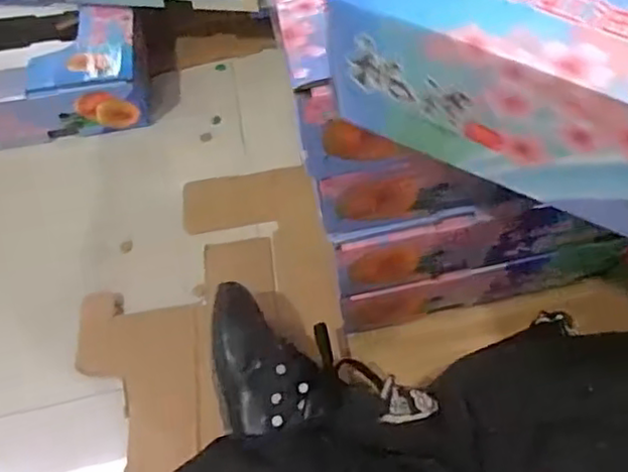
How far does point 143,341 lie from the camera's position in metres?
0.75

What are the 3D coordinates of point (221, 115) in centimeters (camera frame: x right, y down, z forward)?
(-13.2, -17.6, 95.5)

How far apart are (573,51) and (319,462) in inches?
15.09

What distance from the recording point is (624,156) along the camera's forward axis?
26.5 centimetres

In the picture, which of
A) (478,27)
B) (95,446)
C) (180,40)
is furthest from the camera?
(180,40)

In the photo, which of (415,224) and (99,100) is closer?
(415,224)

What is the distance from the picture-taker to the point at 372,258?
24.14 inches

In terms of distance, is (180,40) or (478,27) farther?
(180,40)

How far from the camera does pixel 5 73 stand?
0.87m

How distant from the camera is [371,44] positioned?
301 millimetres

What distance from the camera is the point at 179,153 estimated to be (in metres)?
0.92

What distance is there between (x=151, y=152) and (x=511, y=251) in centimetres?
51.9

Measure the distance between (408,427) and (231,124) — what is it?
53.0 cm

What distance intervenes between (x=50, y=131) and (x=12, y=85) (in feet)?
0.27

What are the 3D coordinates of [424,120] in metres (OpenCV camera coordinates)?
(0.057, -0.059, 0.327)

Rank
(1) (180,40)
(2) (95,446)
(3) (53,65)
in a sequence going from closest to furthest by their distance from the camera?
(2) (95,446)
(3) (53,65)
(1) (180,40)

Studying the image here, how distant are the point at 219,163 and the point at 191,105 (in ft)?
0.44

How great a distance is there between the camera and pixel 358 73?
1.061ft

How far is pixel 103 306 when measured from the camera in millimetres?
779

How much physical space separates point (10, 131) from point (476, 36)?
811mm

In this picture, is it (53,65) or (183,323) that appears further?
(53,65)

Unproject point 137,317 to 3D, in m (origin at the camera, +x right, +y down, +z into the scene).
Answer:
(-0.191, 0.086, 0.767)

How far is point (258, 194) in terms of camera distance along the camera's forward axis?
2.886ft
